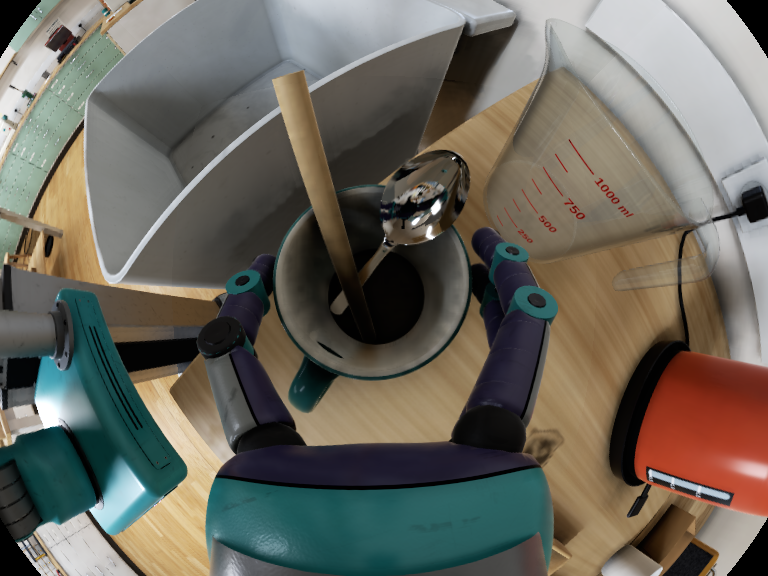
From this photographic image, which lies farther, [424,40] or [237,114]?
[237,114]

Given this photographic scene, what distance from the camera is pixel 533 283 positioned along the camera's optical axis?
0.256ft

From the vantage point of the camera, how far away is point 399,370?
0.10 meters

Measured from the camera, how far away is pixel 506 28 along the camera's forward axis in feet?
0.82

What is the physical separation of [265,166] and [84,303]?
1.064 ft

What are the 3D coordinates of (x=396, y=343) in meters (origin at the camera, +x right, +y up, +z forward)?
(0.008, -0.035, 0.169)

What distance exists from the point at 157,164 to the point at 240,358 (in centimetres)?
65.7

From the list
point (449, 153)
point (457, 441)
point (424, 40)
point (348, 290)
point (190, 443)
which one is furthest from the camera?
point (190, 443)

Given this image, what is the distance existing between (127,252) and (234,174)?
0.17 meters

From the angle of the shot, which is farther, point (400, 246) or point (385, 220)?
point (400, 246)

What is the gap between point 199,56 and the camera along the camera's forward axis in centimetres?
35.5

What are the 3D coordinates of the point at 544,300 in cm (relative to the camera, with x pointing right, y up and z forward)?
(4.8, -0.4, 7.0)

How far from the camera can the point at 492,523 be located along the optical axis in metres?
0.03

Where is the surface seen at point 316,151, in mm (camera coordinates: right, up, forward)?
(-22, 45, 79)

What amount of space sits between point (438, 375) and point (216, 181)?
0.24 metres

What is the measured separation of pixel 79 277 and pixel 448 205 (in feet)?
7.75

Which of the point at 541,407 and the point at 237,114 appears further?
the point at 237,114

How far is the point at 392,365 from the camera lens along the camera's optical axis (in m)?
0.10

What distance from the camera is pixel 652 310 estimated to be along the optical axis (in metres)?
0.20

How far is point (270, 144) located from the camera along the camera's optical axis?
19.9cm

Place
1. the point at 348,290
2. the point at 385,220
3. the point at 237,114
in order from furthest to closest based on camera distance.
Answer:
the point at 237,114 > the point at 348,290 > the point at 385,220

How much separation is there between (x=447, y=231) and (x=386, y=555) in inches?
4.10

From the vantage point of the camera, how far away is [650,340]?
0.19 meters
